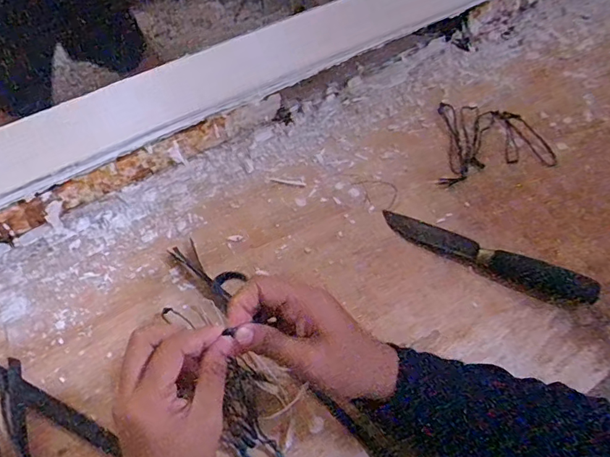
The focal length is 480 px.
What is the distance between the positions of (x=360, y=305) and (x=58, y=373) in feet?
0.945

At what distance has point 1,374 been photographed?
401 mm

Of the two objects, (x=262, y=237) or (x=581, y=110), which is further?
(x=581, y=110)

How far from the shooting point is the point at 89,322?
1.488 ft

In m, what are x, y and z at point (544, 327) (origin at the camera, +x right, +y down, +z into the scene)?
(0.224, 0.092, 0.463)

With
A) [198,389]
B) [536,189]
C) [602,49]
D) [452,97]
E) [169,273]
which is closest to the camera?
[198,389]

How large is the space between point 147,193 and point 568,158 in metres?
0.521

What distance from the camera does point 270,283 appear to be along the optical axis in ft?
1.054

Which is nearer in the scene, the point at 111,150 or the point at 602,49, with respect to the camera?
the point at 111,150

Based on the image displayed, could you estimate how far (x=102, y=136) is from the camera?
24.68 inches

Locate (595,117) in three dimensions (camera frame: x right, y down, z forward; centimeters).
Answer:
(39.2, -15.1, 67.4)

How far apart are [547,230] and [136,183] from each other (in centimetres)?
47.2

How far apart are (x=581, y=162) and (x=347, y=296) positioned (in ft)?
1.196

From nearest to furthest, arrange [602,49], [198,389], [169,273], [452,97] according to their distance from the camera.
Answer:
1. [198,389]
2. [169,273]
3. [452,97]
4. [602,49]

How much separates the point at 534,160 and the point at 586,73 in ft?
0.719

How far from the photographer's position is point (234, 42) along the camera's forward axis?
2.167 feet

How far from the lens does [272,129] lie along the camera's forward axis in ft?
2.062

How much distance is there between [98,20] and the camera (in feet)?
3.567

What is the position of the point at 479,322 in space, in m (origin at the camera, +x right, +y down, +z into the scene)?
(0.166, 0.090, 0.467)

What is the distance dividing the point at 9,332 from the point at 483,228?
50.2cm

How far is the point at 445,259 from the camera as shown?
0.511m

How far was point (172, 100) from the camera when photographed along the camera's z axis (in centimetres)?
66.5

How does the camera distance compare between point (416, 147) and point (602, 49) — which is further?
point (602, 49)
